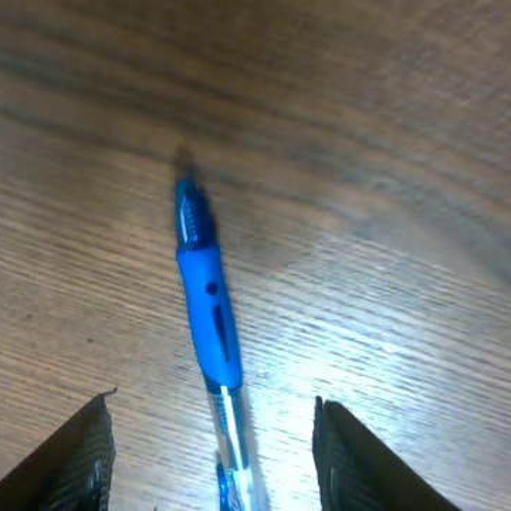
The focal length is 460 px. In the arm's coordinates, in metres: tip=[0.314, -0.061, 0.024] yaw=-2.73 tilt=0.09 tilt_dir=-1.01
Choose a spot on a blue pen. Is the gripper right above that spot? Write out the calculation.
Blue pen: pixel (215, 339)
Where the gripper would land: (217, 356)
Offset right in the image ≈ -0.001 m
Offset up in the image ≈ 0.006 m
Image right, in the arm's axes = (cos(yaw), sin(yaw)) = (cos(-2.73), sin(-2.73)) = (-0.916, -0.400)
Image up, in the arm's axes = (-sin(yaw), cos(yaw)) = (0.400, -0.916)
Move = offset right · image right + offset up · image up = -0.001 · (-0.916, -0.400) + 0.006 · (0.400, -0.916) = (0.003, -0.005) m
Goal = tip + move = (0.314, -0.061) + (0.003, -0.005) = (0.317, -0.066) m
Distance to move = √(0.003² + (-0.005)²) = 0.006 m
Lined up (within 0.02 m)? 0.006 < 0.02, so yes
